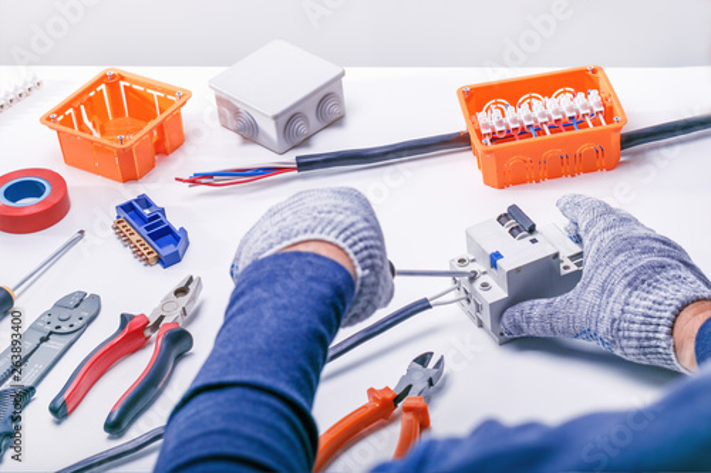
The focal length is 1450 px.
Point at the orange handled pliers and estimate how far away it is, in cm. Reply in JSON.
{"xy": [386, 408], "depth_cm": 100.5}
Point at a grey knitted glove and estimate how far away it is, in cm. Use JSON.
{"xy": [334, 229], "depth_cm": 90.1}
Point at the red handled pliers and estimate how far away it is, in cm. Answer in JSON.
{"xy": [128, 345], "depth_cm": 107.1}
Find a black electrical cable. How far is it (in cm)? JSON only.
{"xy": [383, 152], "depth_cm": 123.2}
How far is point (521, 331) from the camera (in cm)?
104.8
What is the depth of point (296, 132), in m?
1.253
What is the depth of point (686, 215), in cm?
115.9
